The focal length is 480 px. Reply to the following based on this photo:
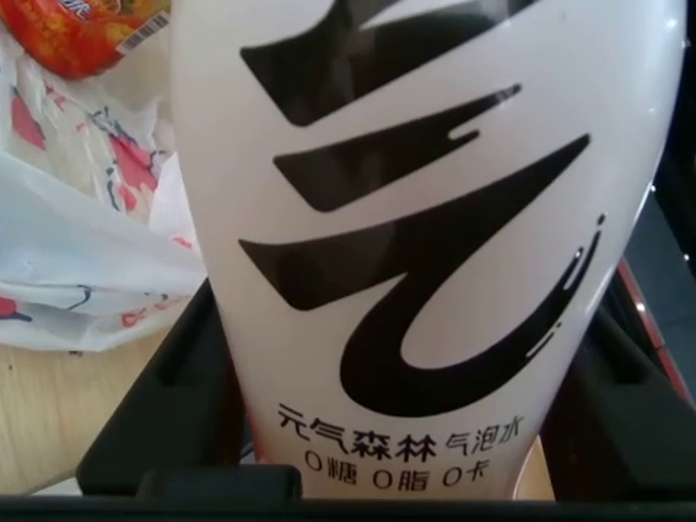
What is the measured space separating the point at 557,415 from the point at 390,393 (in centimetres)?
3.8

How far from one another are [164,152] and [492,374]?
29.5 cm

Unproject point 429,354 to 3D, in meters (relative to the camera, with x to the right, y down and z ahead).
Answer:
(0.011, 0.013, 0.064)

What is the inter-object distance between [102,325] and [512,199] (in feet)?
0.546

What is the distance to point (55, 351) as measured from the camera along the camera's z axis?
0.584 feet

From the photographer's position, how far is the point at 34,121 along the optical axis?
0.222 m

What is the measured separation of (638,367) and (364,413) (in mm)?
49

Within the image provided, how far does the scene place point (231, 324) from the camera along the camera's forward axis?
7.4cm

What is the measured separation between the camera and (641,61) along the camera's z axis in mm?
51

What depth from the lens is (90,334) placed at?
17.2 cm

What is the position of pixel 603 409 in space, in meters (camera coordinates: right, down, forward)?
(0.040, 0.023, 0.074)

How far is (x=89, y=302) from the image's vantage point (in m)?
0.170

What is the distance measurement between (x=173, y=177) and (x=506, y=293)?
0.921 feet

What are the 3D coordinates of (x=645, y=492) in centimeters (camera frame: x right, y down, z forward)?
(4.0, 3.1, 6.3)

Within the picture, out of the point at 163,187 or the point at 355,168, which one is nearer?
the point at 355,168

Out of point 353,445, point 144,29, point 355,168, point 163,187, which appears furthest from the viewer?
point 163,187

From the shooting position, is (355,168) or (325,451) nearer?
(355,168)

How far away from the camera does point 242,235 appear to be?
0.061 m

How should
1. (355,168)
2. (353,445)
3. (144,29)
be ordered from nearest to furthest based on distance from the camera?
(355,168) → (353,445) → (144,29)

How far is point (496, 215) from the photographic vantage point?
0.181 ft

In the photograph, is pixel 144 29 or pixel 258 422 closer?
pixel 258 422

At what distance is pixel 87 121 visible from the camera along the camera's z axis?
0.863ft

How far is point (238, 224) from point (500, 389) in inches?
1.73
